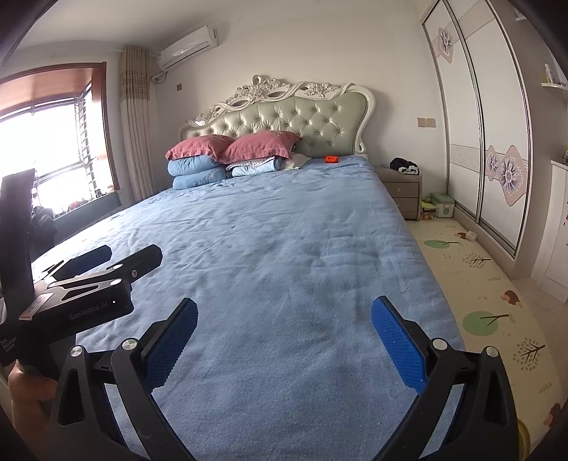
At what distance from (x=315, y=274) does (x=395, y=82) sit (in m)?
2.130

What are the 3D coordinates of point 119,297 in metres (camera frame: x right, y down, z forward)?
(-0.086, 0.031, 0.088)

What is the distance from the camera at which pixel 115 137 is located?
166.3 cm

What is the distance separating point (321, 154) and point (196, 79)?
1.756 meters

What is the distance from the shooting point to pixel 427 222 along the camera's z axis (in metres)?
1.553

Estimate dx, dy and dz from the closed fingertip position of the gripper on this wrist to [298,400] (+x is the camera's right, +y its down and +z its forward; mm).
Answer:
(12, 98, 16)

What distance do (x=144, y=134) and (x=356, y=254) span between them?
2.654 meters

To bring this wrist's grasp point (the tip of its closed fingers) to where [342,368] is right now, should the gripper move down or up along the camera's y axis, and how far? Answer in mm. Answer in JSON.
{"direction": "down", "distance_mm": 83}

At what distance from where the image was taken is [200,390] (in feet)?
0.516

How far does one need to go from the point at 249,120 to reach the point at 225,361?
7.129 ft

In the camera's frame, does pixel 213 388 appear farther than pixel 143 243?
No

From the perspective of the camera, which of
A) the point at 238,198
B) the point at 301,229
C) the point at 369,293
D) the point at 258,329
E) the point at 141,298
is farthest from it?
the point at 238,198

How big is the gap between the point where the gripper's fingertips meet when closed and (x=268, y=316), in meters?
0.137

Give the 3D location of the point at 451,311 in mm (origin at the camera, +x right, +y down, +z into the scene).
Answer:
(215, 93, 207)

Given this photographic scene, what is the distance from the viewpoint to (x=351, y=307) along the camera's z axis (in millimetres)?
249

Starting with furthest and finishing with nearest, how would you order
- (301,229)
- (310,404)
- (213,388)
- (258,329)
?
1. (301,229)
2. (258,329)
3. (213,388)
4. (310,404)

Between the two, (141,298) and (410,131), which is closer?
(141,298)

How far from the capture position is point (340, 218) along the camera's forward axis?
529 mm

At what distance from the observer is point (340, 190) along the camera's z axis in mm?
770

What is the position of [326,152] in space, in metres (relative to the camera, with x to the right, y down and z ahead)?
(0.390, -0.776, 1.832)

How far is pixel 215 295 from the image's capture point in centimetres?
30.4

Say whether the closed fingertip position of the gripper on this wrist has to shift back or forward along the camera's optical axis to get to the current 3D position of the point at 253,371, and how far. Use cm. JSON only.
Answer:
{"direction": "forward", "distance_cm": 5.0}

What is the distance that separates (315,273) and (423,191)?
2.074 meters

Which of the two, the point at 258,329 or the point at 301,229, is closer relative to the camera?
the point at 258,329

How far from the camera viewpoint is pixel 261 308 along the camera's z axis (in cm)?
26.8

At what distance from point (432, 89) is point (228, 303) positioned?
7.788 ft

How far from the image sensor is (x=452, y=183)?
1.571m
